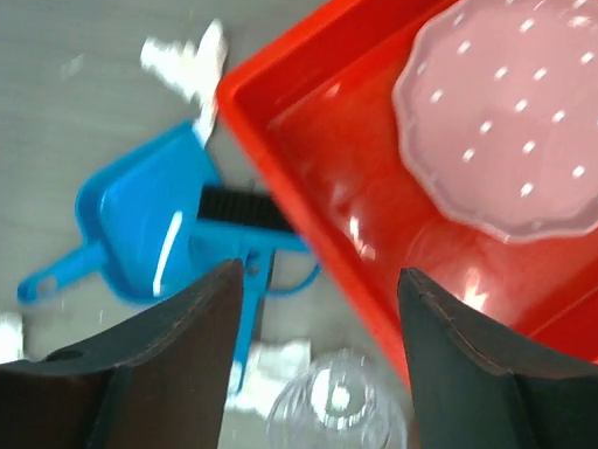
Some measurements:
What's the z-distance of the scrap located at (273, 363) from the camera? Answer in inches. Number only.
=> 14.2
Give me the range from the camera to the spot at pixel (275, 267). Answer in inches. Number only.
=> 14.5
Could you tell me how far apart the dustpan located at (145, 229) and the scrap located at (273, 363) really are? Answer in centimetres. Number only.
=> 15.0
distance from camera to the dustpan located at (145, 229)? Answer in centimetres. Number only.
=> 38.1
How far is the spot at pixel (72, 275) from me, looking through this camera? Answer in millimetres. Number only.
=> 373
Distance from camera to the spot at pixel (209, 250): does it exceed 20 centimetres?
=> yes
